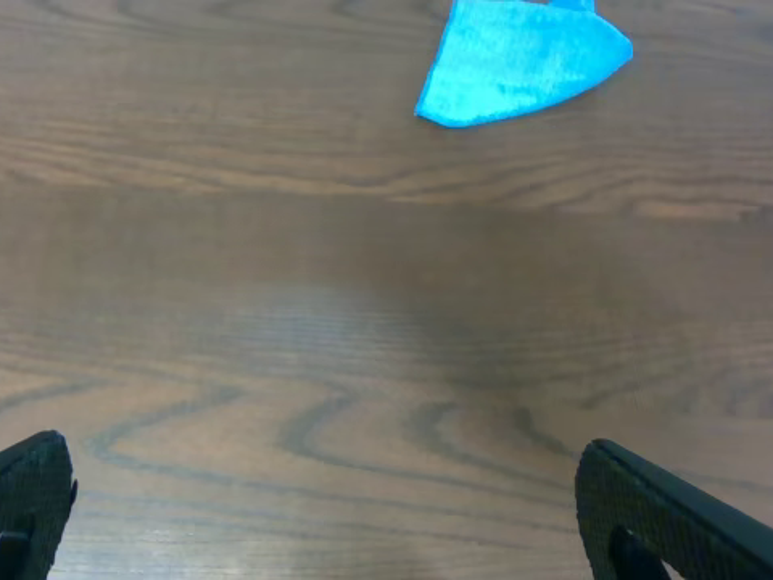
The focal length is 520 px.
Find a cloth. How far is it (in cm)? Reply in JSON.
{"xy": [529, 53], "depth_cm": 51.6}
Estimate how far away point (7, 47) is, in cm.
53.9
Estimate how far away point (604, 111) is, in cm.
52.1
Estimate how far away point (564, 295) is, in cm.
43.2
